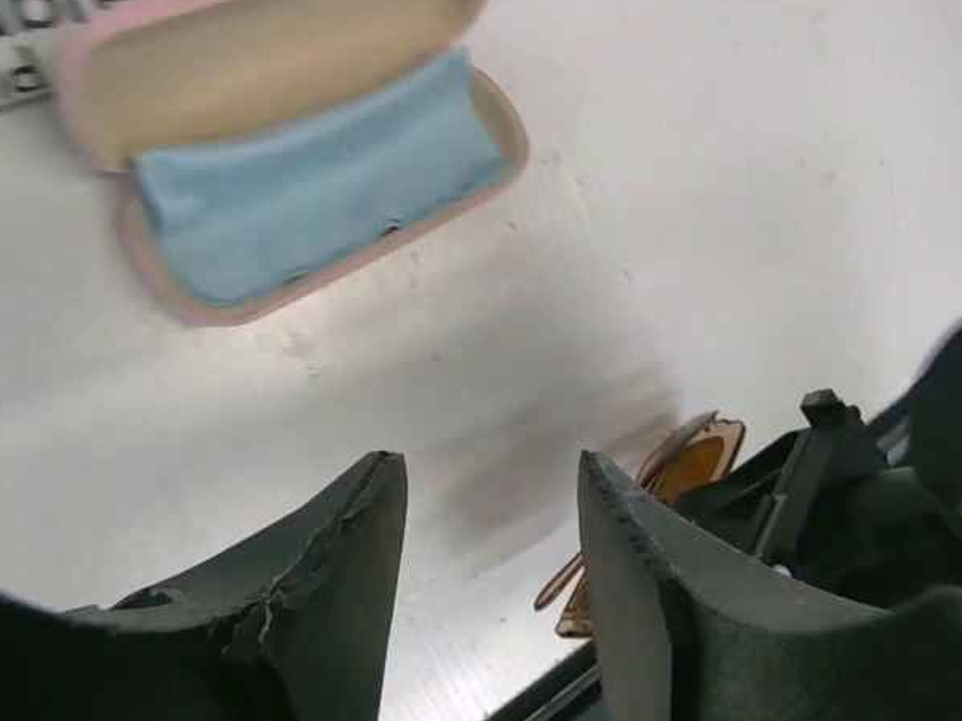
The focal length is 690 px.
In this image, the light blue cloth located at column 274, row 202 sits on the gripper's left.
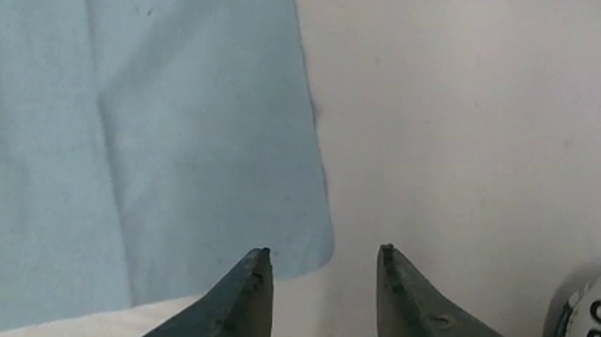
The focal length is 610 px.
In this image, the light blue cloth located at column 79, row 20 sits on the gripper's left.
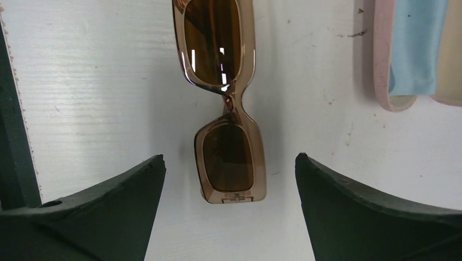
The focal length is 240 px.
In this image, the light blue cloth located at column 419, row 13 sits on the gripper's right.
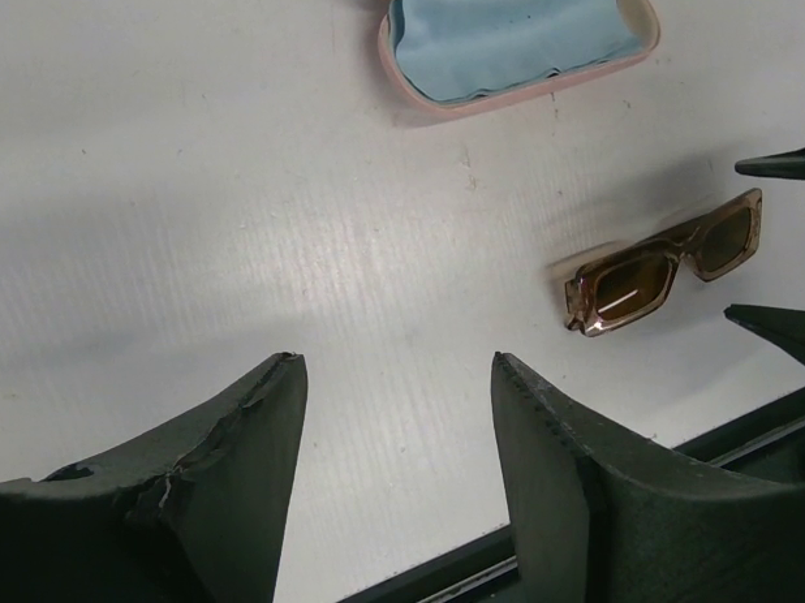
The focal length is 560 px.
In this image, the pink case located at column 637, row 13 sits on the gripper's right.
